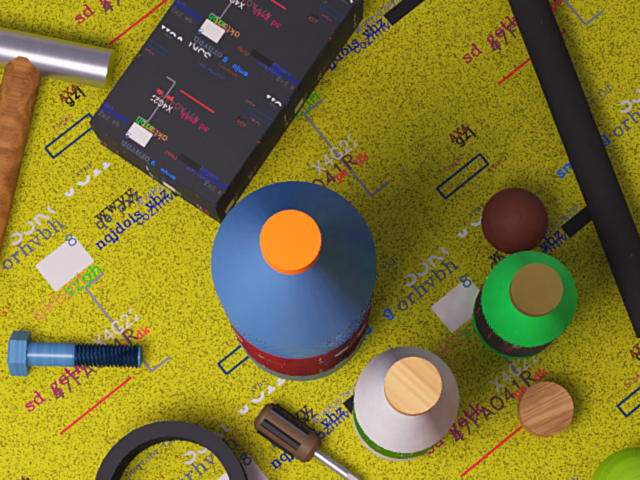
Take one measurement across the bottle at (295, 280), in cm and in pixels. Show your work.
True size ≈ 8.6 cm
Endpoints: (226, 312), (374, 245)
Size in the image = √((374 - 226)² + (312 - 245)²) = 162 px
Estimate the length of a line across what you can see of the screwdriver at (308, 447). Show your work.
True size ≈ 1.9 cm
Endpoints: (299, 460), (318, 435)
Size in the image = √((318 - 299)² + (460 - 435)²) = 31 px
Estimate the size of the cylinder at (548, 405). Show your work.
True size ≈ 3.5 cm
Endpoints: (525, 429), (564, 390)
Size in the image = √((564 - 525)² + (429 - 390)²) = 55 px
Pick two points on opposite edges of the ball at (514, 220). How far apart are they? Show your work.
True size ≈ 4.1 cm
Endpoints: (482, 227), (547, 213)
Size in the image = √((547 - 482)² + (227 - 213)²) = 66 px
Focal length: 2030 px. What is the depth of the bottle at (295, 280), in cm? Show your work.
Distance from the camera = focal length · true size / size in the image = 2030 · 8.6 / 162 = 107.8 cm
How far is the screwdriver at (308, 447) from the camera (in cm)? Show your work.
Distance from the camera = focal length · true size / size in the image = 2030 · 1.9 / 31 = 124.4 cm
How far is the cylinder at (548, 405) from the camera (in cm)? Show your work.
Distance from the camera = focal length · true size / size in the image = 2030 · 3.5 / 55 = 129.2 cm
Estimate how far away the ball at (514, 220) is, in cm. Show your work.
Distance from the camera = focal length · true size / size in the image = 2030 · 4.1 / 66 = 126.1 cm
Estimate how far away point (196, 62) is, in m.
1.259
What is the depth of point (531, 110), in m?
1.325
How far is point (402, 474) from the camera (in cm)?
129.0
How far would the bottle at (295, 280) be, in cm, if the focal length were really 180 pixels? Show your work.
Distance from the camera = focal length · true size / size in the image = 180 · 8.6 / 162 = 9.6 cm
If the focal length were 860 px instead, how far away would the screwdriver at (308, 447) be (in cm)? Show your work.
Distance from the camera = focal length · true size / size in the image = 860 · 1.9 / 31 = 52.7 cm
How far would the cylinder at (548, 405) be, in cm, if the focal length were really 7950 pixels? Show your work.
Distance from the camera = focal length · true size / size in the image = 7950 · 3.5 / 55 = 505.9 cm
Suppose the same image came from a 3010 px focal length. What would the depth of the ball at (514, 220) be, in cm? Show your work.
Distance from the camera = focal length · true size / size in the image = 3010 · 4.1 / 66 = 187.0 cm
